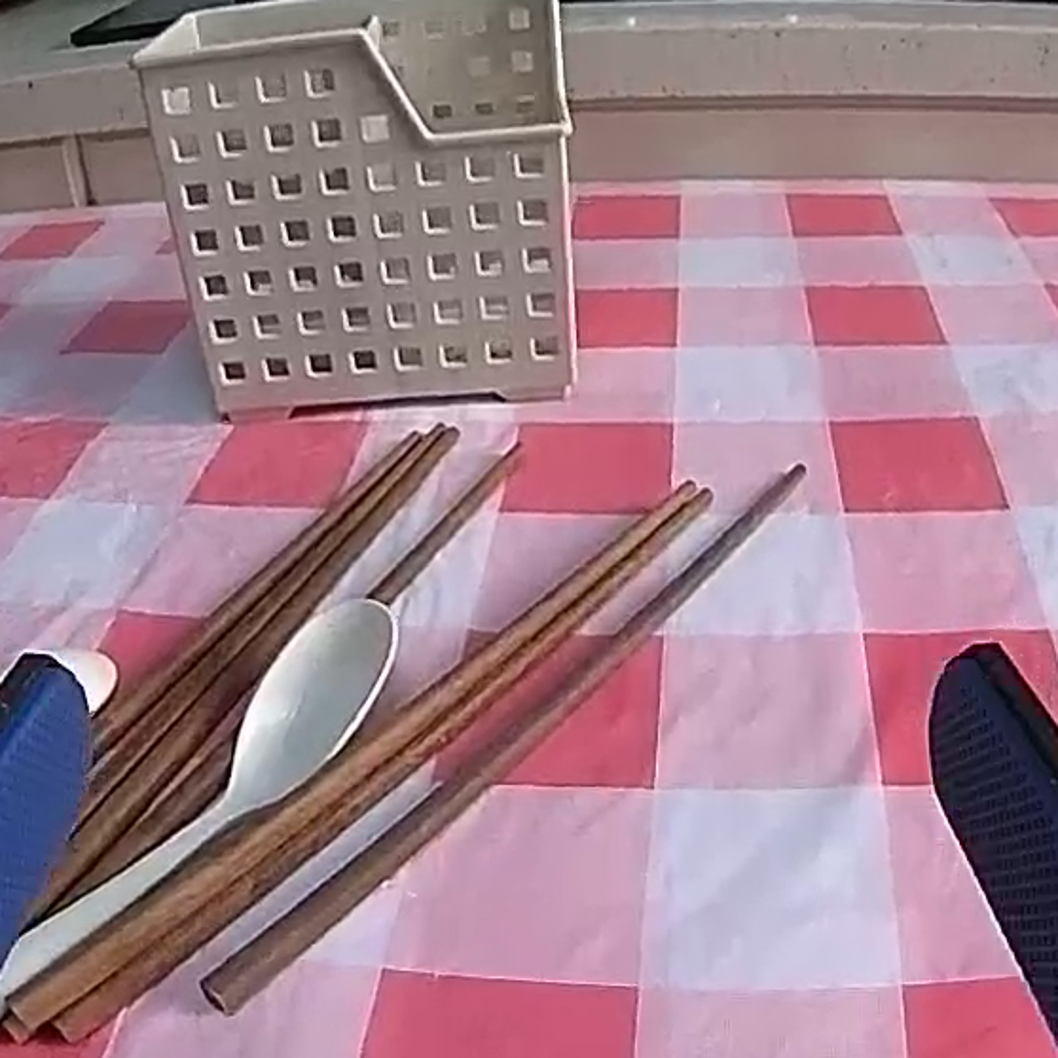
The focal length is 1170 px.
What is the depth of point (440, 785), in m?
0.28
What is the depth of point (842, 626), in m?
0.32
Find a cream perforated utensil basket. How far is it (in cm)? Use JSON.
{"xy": [363, 156], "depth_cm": 39.8}
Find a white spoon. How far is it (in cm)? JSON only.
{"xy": [310, 704], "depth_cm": 29.5}
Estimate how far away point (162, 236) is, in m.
0.65
